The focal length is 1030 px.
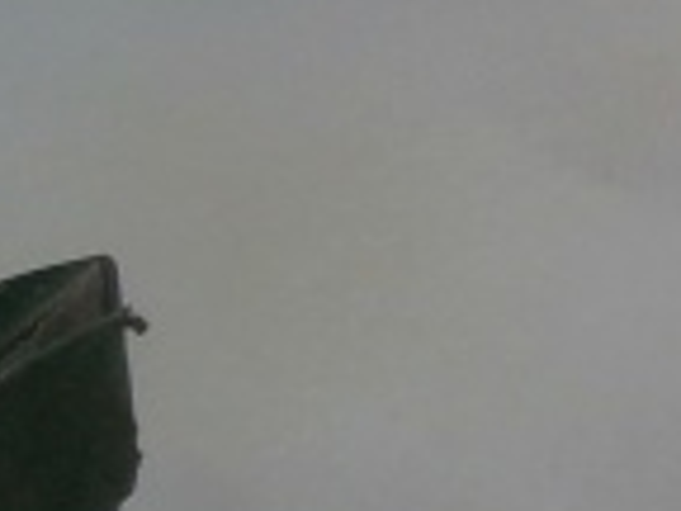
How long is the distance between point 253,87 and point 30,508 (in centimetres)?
24.6

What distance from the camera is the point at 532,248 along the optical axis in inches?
9.73

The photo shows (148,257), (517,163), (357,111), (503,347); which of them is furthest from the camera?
(357,111)

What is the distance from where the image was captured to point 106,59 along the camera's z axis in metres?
0.33

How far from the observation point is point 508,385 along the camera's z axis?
0.698 feet

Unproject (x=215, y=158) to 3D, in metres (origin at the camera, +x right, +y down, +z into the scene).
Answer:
(-0.032, -0.026, 0.286)

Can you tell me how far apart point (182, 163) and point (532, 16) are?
13.4 centimetres

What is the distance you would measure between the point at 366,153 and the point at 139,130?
0.212ft

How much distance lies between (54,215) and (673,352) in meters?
0.16

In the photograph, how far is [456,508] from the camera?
0.19m

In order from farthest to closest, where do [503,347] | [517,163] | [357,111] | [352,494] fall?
[357,111] > [517,163] > [503,347] > [352,494]

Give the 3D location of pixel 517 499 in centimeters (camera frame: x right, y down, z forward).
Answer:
(3.4, 4.6, 19.1)

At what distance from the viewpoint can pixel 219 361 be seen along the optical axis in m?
0.23

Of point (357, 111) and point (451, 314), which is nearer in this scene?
point (451, 314)

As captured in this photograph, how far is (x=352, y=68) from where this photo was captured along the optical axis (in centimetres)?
32.1

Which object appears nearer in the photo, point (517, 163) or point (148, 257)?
point (148, 257)

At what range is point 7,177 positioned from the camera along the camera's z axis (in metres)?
0.28

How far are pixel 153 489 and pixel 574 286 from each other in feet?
0.34

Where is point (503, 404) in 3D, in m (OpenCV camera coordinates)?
(0.034, 0.031, 0.209)

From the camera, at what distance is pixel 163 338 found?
0.763 ft

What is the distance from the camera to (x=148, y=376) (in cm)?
22.5

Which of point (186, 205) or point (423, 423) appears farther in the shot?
point (186, 205)

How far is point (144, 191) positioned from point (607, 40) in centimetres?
15.6
